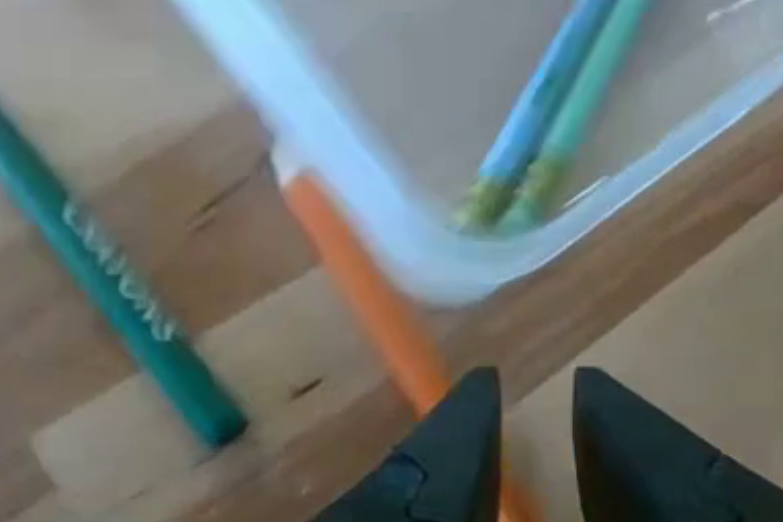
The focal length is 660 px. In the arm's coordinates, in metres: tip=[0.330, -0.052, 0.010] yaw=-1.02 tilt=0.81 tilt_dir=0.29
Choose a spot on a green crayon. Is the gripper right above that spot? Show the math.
Green crayon: pixel (90, 265)
Going straight down, the gripper lands at: (514, 426)
Error right in the picture: about -0.079 m
Error up in the picture: about 0.026 m
Picture right, in the arm's axes = (cos(yaw), sin(yaw)) = (cos(-1.02), sin(-1.02)) = (0.523, -0.852)
Picture up, in the arm's axes = (-sin(yaw), cos(yaw)) = (0.852, 0.523)
Move = error right * picture right + error up * picture up = -0.079 * (0.523, -0.852) + 0.026 * (0.852, 0.523) = (-0.019, 0.081) m
New position = tip + move = (0.330, -0.052) + (-0.019, 0.081) = (0.311, 0.029) m
Length of the move = sqrt((-0.019)^2 + 0.081^2) = 0.083 m
Lined up (within 0.02 m)? 0.083 >= 0.02, so no
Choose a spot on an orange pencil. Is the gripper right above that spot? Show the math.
Orange pencil: pixel (369, 293)
Going straight down, the gripper lands at: (514, 426)
Error right in the picture: about -0.028 m
Error up in the picture: about 0.024 m
Picture right, in the arm's axes = (cos(yaw), sin(yaw)) = (cos(-1.02), sin(-1.02)) = (0.523, -0.852)
Picture up, in the arm's axes = (-sin(yaw), cos(yaw)) = (0.852, 0.523)
Move = error right * picture right + error up * picture up = -0.028 * (0.523, -0.852) + 0.024 * (0.852, 0.523) = (0.006, 0.036) m
New position = tip + move = (0.330, -0.052) + (0.006, 0.036) = (0.336, -0.016) m
Length of the move = sqrt(0.006^2 + 0.036^2) = 0.036 m
Lined up (within 0.02 m)? 0.036 >= 0.02, so no
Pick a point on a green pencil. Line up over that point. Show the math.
Green pencil: pixel (612, 58)
Going straight down, the gripper lands at: (514, 426)
Error right in the picture: about 0.022 m
Error up in the picture: about 0.084 m
Picture right, in the arm's axes = (cos(yaw), sin(yaw)) = (cos(-1.02), sin(-1.02)) = (0.523, -0.852)
Picture up, in the arm's axes = (-sin(yaw), cos(yaw)) = (0.852, 0.523)
Move = error right * picture right + error up * picture up = 0.022 * (0.523, -0.852) + 0.084 * (0.852, 0.523) = (0.083, 0.025) m
New position = tip + move = (0.330, -0.052) + (0.083, 0.025) = (0.413, -0.027) m
Length of the move = sqrt(0.083^2 + 0.025^2) = 0.087 m
Lined up before moving (within 0.02 m)? 0.087 >= 0.02, so no
